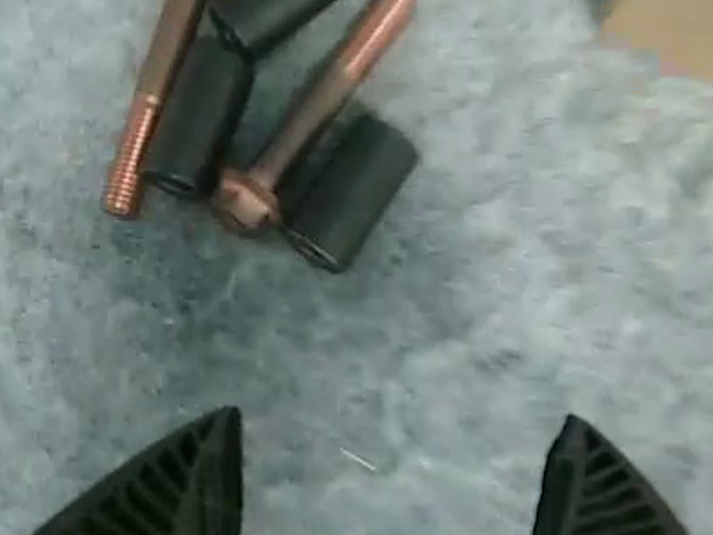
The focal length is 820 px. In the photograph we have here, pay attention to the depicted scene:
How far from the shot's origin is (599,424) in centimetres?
18.3

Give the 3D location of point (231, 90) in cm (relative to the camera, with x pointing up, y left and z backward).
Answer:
(4.3, 3.0, -19.6)

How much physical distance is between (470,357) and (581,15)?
91mm

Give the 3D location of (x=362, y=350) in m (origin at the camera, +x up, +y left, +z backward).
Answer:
(-0.019, -0.001, -0.190)

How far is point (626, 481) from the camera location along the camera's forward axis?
109mm

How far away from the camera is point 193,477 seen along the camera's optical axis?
0.107m

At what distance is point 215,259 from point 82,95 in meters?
0.058

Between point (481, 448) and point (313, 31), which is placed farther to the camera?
point (313, 31)

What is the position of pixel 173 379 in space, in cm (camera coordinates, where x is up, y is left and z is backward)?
(-2.6, 4.3, -19.0)

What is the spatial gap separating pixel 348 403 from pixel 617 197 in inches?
3.12

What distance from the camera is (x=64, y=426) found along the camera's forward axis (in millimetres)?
188

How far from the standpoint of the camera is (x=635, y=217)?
0.642ft

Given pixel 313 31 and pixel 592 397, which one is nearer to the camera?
pixel 592 397

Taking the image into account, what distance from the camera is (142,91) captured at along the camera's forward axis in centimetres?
20.1

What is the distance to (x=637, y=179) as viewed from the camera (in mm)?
198

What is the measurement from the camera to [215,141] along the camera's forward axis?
193 millimetres

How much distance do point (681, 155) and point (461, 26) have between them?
0.203 ft

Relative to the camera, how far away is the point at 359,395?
0.187 metres

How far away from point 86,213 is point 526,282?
109mm

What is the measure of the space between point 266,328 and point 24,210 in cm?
7.0

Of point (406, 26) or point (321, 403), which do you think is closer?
point (321, 403)
